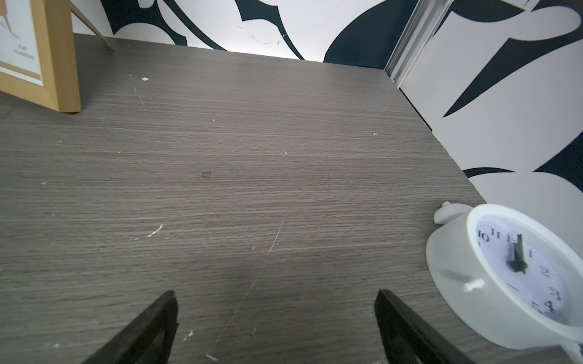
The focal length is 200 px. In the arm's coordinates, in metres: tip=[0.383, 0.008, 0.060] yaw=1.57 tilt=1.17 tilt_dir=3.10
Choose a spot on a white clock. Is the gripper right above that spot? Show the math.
White clock: at (505, 267)
Where the gripper would land: (268, 320)
Gap right in the image ≈ 0.162 m
Gap up in the image ≈ 0.026 m
Image right, in the arm's axes = (cos(yaw), sin(yaw)) = (cos(1.57), sin(1.57)) = (0.001, 1.000)
Image up, in the arm's axes = (-sin(yaw), cos(yaw)) = (-1.000, 0.001)
Move = gap right * image right + gap up * image up = 0.162 * (0.001, 1.000) + 0.026 * (-1.000, 0.001) = (-0.026, 0.162) m
Target = tip + move = (0.383, 0.008) + (-0.026, 0.162) = (0.357, 0.170) m
Length of the move = sqrt((-0.026)^2 + 0.162^2) = 0.164 m
Lined up (within 0.02 m)? 0.164 >= 0.02, so no
